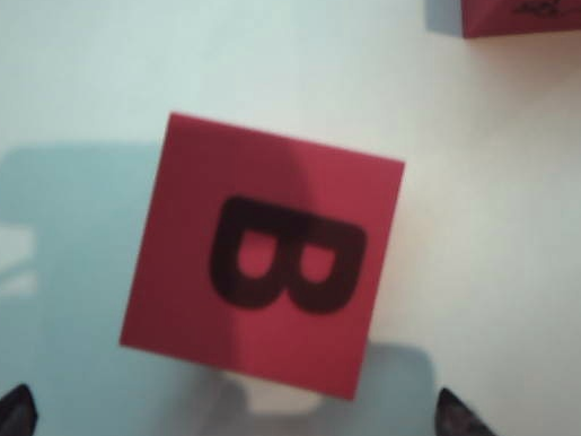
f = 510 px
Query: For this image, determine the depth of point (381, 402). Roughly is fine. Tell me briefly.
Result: Maybe 16 centimeters.
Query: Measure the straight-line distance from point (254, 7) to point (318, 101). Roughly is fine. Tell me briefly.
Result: I'd say 4 centimeters.
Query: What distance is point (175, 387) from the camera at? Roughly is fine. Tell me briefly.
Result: It's about 16 centimeters away.
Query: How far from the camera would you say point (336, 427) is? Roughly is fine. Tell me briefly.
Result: 16 centimeters, roughly.
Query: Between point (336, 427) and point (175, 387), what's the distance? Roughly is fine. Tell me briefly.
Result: I'd say 5 centimeters.
